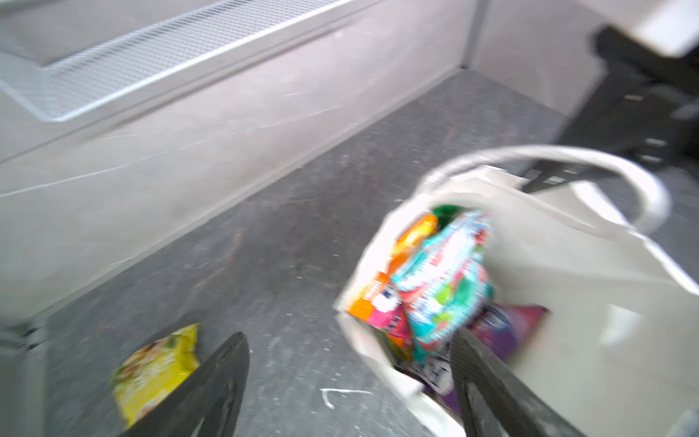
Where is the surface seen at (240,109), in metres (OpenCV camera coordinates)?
(-0.198, -0.168, 0.443)

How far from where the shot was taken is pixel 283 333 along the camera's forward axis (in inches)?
14.88

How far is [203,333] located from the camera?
389 mm

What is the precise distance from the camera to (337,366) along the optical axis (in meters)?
0.352

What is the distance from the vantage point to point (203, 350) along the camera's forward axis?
14.83 inches

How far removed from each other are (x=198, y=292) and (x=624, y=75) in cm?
54.4

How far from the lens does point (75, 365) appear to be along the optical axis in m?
0.384

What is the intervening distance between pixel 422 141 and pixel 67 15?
0.575m

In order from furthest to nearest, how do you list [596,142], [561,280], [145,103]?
[145,103]
[561,280]
[596,142]

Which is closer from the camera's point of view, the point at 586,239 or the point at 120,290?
the point at 586,239

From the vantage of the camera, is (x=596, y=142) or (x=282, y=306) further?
(x=282, y=306)

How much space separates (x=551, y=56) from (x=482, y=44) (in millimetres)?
181

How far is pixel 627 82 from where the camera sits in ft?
0.420

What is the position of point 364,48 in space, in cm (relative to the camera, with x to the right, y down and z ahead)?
(3.4, -31.9, 52.3)

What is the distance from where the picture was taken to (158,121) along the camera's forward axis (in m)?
0.382

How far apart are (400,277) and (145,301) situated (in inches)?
17.68

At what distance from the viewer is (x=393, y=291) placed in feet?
0.911
